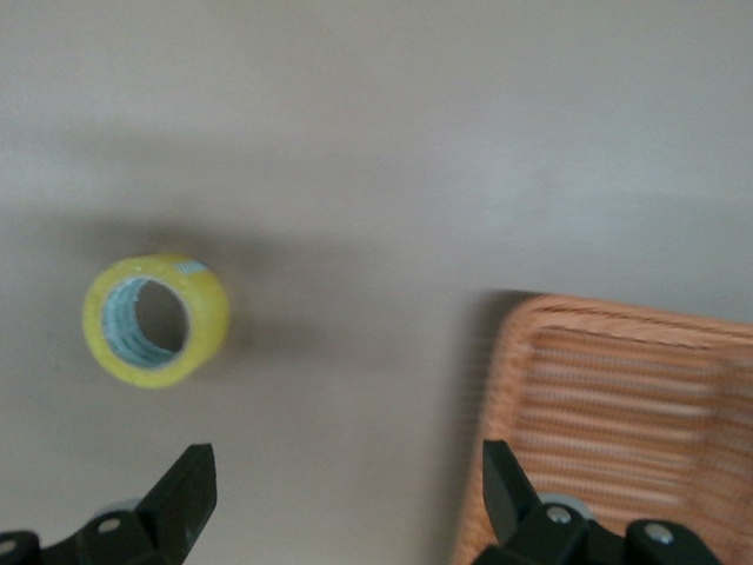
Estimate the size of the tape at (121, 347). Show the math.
True span ≈ 10.7 cm
Edges: (155, 256), (155, 387)
Span in the image = 387 - 256 = 131 px
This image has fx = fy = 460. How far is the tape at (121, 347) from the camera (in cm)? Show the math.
Distance = focal length * true span / span in the image = 460 * 10.7 / 131 = 37.6 cm
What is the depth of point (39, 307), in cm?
42.1
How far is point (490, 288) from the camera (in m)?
0.40
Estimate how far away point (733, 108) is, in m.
0.37
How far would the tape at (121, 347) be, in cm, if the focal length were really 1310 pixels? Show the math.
Distance = focal length * true span / span in the image = 1310 * 10.7 / 131 = 107.0 cm
